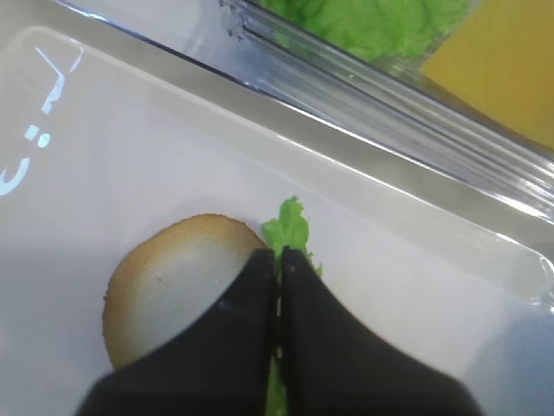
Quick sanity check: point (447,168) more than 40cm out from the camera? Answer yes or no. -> No.
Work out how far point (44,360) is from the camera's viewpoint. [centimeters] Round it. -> Approximately 22cm.
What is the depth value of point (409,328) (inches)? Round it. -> Looks like 8in.
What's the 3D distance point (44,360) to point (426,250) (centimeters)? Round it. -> Roughly 21cm.
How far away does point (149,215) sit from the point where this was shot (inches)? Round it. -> 9in.
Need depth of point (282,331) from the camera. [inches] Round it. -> Depth: 4in.
